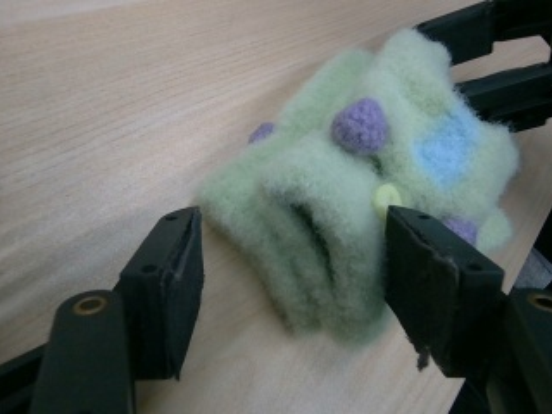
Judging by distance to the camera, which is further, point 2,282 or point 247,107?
point 247,107

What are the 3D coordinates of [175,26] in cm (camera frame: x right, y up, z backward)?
(-4.0, 7.1, -14.6)

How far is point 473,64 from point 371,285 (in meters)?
0.215

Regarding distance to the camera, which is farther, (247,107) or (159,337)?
(247,107)

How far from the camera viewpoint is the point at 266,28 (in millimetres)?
170

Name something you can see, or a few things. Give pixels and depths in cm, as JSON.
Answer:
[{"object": "toy", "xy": [349, 199], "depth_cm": 9.2}]

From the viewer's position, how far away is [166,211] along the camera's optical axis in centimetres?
11.5

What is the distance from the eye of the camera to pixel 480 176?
117mm

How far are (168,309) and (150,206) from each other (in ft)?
0.176

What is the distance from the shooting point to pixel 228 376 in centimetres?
10.4

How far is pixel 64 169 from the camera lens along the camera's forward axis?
10.5 centimetres

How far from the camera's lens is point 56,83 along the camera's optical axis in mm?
114

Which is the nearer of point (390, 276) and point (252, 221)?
point (390, 276)

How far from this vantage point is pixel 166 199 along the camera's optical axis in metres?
0.116

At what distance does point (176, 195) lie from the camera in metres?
0.118

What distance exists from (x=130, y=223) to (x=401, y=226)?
0.244 ft

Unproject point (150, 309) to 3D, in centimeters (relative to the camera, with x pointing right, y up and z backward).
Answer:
(-2.2, -1.8, -6.5)

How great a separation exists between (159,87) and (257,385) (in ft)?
0.339
